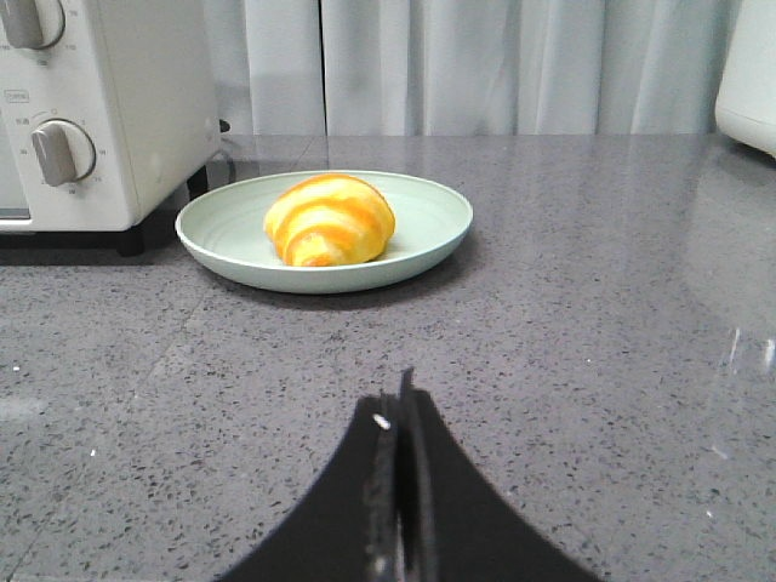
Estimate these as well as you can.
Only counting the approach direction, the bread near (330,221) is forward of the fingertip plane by 240 mm.
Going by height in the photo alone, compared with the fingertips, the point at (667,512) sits lower.
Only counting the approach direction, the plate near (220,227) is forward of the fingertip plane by 307 mm.
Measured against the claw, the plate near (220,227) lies left.
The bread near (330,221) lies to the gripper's left.
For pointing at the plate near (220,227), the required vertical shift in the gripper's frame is down.
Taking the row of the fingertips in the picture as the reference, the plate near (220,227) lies above it.
